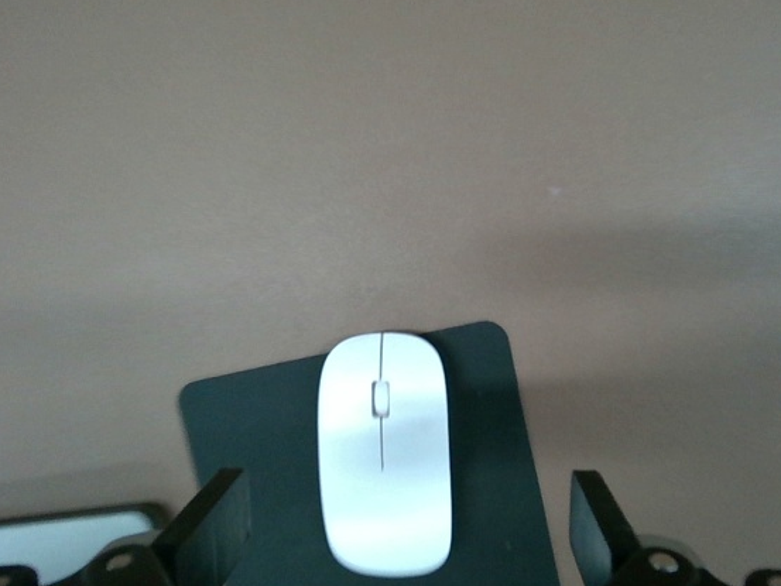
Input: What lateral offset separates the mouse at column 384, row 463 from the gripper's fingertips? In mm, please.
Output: Something like 15 mm to the left.
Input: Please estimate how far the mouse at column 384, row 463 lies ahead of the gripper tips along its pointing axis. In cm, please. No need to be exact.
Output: The mouse at column 384, row 463: 7 cm.
